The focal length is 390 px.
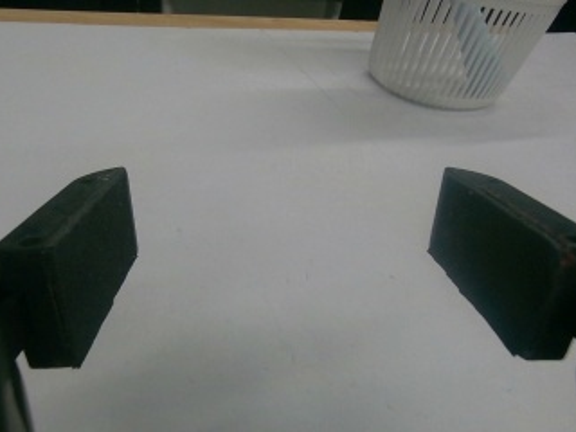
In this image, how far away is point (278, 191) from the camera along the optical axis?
0.721 ft

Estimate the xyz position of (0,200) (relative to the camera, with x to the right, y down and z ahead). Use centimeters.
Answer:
(-13.3, -0.7, 17.3)

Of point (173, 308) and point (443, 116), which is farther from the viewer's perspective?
point (443, 116)

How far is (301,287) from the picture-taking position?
174 millimetres

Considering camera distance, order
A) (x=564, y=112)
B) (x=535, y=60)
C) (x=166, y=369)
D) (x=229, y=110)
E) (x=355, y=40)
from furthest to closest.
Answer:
(x=535, y=60) → (x=355, y=40) → (x=564, y=112) → (x=229, y=110) → (x=166, y=369)

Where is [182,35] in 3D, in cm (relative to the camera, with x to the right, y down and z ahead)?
(-10.0, -17.2, 36.5)

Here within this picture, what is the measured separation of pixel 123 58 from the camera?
305 mm

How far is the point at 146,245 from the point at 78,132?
0.100 m

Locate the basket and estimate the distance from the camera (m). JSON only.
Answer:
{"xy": [458, 54], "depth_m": 0.306}

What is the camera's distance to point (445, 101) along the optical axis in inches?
13.12

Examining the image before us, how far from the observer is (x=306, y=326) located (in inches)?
6.29

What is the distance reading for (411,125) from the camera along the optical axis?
12.30 inches

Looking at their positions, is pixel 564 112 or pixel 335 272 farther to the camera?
pixel 564 112

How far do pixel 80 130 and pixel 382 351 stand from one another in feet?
0.667

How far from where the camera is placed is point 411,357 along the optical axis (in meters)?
0.160

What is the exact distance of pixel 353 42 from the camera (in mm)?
434

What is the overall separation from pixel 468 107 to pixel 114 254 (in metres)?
0.340

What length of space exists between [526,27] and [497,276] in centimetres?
29.9
